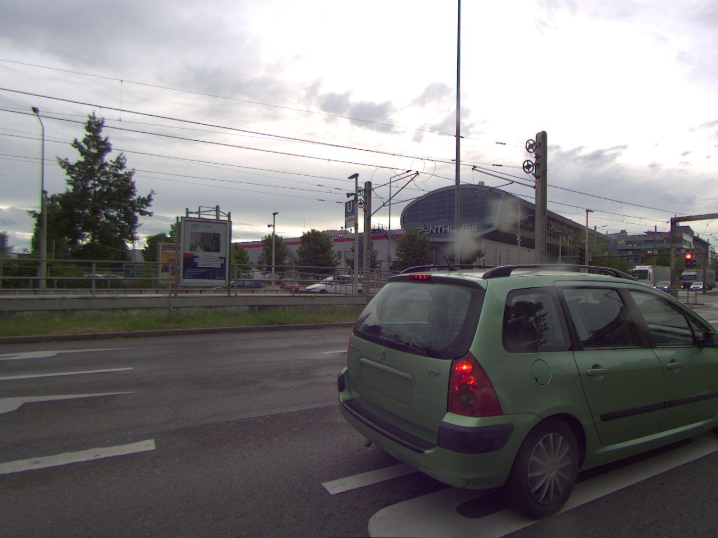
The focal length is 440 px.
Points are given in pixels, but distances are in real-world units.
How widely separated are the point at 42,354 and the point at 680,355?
28.1ft

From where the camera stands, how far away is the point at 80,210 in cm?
3383

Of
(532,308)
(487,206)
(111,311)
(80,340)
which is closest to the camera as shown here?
(532,308)

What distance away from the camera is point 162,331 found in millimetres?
9918

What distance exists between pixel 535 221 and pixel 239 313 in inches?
510

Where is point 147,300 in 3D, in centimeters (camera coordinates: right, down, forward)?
(-563, 82, 1217)

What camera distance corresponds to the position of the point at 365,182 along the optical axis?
2911cm

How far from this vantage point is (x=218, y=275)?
13129 millimetres

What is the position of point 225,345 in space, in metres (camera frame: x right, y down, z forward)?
(-2.43, 1.35, 8.20)

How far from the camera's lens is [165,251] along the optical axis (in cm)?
2193

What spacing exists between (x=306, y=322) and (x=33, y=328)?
18.4 feet

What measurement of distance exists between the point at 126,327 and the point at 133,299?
254 cm

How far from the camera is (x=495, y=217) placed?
244ft

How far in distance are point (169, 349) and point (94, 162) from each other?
30.6 m

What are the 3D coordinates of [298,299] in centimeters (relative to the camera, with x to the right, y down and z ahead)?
(-190, 94, 1412)

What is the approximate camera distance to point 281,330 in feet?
34.2

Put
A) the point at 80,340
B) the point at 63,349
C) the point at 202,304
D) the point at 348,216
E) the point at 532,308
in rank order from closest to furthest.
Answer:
the point at 532,308 < the point at 63,349 < the point at 80,340 < the point at 202,304 < the point at 348,216

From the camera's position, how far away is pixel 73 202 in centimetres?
3233

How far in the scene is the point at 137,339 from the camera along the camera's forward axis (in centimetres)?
900

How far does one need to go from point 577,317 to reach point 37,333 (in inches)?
386

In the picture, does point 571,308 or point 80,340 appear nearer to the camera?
point 571,308

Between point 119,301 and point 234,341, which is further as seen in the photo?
point 119,301

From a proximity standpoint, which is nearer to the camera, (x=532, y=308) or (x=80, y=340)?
(x=532, y=308)
